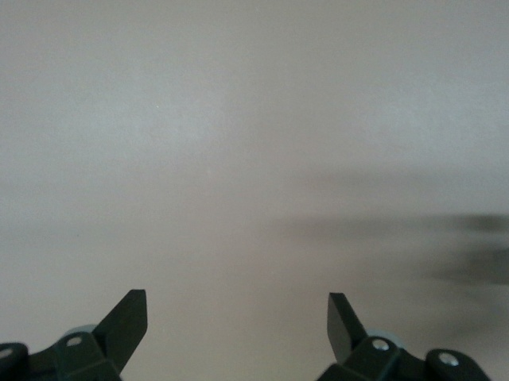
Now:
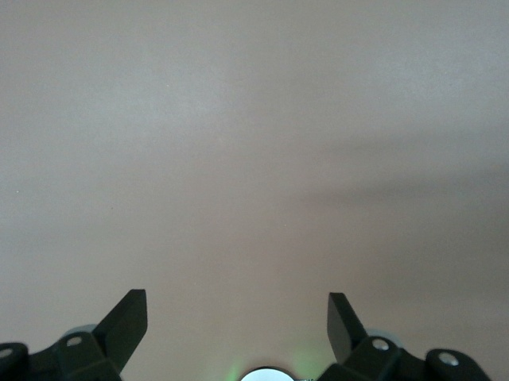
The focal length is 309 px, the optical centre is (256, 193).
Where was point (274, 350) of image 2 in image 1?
out of view
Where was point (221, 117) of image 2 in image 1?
[213, 146]
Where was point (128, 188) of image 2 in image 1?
[99, 215]
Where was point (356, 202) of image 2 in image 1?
[353, 253]
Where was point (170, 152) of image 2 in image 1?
[152, 180]
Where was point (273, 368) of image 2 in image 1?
out of view
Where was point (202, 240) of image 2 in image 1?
[177, 280]
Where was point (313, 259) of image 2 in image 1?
[300, 313]
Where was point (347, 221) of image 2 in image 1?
[341, 274]
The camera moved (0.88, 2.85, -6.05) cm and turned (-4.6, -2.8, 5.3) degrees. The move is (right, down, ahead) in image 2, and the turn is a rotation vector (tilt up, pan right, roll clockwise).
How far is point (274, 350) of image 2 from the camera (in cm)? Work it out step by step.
In image 1: out of view, so can't triangulate
Depth ≈ 68.8 cm
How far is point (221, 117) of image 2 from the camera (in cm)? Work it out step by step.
In image 1: (213, 146)
Lens distortion: small
Corrected for the turn = (213, 146) rotated by (4.6, 2.8, -5.3) degrees = (222, 124)
Shift in y = 124 - 117 = 7 px, too small to triangulate
Depth ≈ 57.9 cm
